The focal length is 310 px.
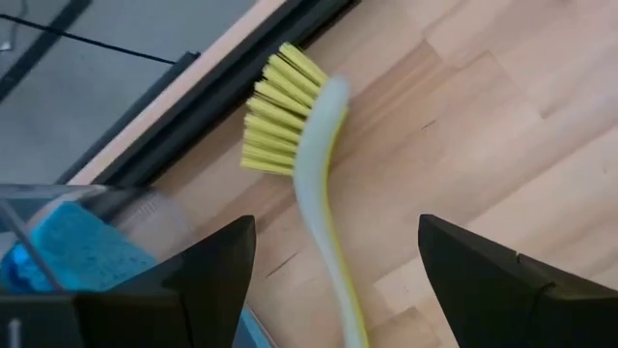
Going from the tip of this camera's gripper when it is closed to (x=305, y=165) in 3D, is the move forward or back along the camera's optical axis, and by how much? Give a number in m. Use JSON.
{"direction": "forward", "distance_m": 0.047}

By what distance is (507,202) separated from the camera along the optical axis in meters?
0.16

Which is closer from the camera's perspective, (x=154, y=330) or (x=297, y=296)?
(x=154, y=330)

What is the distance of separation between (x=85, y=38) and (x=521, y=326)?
5.190ft

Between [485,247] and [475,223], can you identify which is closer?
[485,247]

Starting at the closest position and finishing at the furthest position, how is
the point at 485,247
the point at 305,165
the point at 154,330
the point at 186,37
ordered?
1. the point at 154,330
2. the point at 485,247
3. the point at 305,165
4. the point at 186,37

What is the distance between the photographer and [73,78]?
123.5cm

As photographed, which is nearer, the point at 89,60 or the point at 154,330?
the point at 154,330

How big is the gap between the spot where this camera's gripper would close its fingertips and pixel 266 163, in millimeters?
66

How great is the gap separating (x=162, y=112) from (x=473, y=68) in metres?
0.18

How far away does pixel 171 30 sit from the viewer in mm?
1128

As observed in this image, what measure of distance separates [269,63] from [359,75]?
5.0cm

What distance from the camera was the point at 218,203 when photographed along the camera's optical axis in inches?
7.74

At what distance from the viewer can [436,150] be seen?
0.17m

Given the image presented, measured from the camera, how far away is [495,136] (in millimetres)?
162

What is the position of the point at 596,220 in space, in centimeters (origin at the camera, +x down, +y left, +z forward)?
(2.2, -14.3, 15.6)

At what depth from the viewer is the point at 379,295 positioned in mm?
181

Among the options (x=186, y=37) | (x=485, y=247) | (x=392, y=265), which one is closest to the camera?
(x=485, y=247)

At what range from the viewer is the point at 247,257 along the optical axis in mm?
94

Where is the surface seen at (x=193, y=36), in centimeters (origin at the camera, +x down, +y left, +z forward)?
(-50.3, 42.2, 111.0)

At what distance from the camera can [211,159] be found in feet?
0.64

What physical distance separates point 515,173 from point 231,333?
156 millimetres

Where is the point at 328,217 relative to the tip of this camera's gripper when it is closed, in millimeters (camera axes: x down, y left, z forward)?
(3, 1, 56)

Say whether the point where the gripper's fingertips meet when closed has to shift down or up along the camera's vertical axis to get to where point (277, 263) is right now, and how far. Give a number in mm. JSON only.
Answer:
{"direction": "down", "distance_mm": 34}

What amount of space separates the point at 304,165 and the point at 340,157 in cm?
3.1

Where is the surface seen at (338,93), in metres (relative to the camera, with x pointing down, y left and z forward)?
(-0.040, -0.013, 0.151)

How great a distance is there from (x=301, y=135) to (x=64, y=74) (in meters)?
1.52
